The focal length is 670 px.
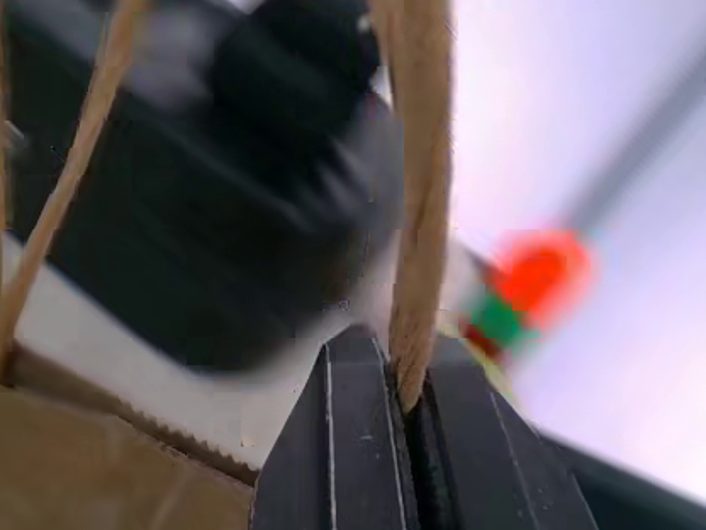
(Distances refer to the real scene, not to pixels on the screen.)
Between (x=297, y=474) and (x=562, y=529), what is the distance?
25 mm

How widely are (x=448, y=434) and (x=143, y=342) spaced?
0.29 m

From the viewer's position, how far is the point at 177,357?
0.34 metres

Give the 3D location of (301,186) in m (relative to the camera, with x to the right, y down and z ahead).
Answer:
(-0.023, -0.034, 0.290)

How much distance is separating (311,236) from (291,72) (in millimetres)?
70

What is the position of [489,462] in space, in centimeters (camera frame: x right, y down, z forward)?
(1.3, 1.9, 6.6)

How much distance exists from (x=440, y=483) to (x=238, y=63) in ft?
0.81

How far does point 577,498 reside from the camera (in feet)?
0.21

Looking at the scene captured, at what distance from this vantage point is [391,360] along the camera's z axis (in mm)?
77

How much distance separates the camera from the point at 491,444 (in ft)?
0.22

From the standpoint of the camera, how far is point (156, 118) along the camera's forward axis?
269 mm

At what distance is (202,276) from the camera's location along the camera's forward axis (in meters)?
0.30

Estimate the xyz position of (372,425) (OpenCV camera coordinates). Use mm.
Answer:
(2, 16, 68)

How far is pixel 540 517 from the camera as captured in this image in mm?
62

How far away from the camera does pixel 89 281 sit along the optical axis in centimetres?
32.1

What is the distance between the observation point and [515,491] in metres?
0.06
